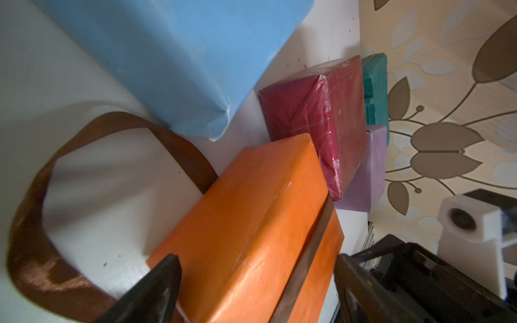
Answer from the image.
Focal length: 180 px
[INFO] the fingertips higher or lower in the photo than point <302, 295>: higher
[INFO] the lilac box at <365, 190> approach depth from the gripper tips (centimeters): 18.3
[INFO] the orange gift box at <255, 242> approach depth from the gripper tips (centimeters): 0.7
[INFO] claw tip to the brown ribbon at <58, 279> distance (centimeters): 10.9
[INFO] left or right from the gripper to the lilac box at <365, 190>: right
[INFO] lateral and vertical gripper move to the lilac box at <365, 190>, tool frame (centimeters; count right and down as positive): 17.7, 8.6
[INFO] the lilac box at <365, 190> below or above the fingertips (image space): above
